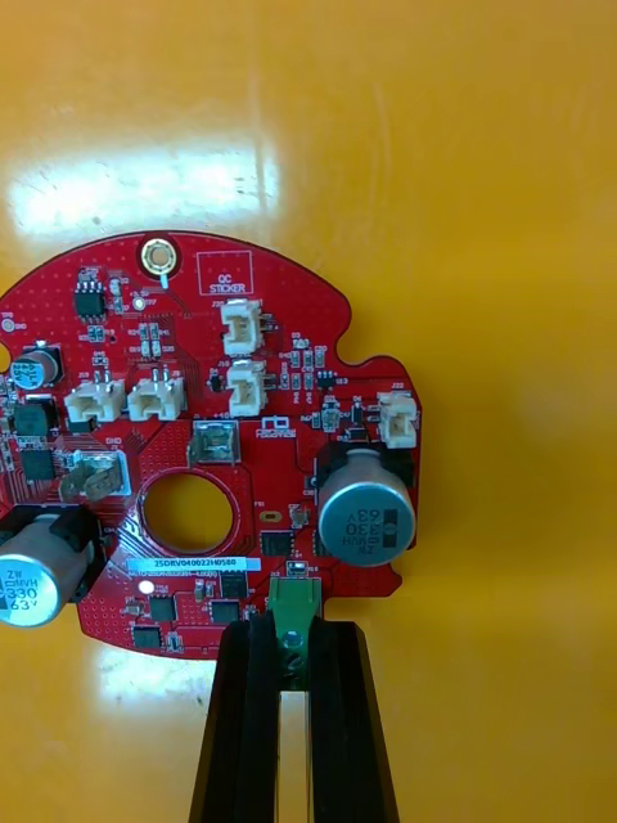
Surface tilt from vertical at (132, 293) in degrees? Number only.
87
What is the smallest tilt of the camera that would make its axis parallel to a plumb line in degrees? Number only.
12
